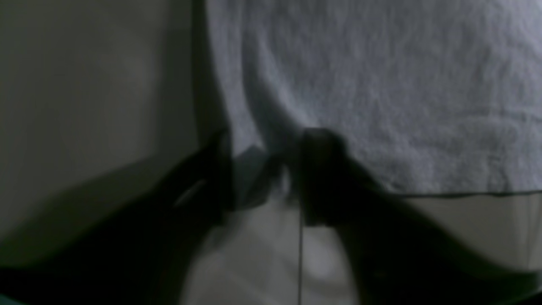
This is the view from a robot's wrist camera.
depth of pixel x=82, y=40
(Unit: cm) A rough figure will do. 10
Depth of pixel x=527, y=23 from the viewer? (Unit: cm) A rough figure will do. 18
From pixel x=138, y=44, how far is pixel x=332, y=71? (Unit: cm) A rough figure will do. 10
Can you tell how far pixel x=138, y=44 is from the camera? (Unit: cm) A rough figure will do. 10
